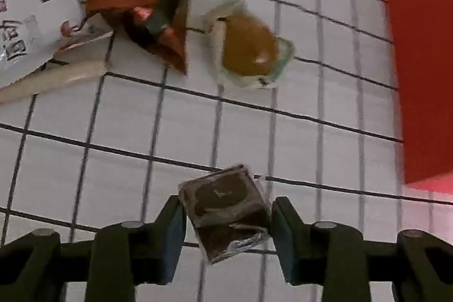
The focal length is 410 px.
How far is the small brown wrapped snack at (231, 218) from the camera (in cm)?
14.8
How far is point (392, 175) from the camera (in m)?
0.295
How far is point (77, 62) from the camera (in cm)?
22.9
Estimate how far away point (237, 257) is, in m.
0.231
